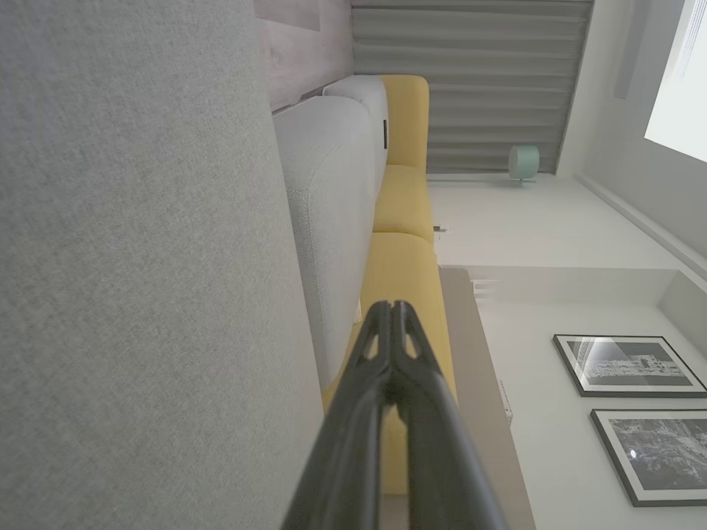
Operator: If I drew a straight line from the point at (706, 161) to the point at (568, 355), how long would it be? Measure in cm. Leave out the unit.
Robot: 153
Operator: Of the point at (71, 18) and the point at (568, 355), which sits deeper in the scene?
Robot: point at (568, 355)
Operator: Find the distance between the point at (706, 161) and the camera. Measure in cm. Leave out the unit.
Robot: 194
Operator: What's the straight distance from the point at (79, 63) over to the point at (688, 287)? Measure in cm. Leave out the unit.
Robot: 263
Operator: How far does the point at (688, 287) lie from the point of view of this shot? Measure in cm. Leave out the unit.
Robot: 183
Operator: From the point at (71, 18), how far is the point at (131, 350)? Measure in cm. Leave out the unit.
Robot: 14
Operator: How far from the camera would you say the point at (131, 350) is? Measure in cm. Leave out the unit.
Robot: 17
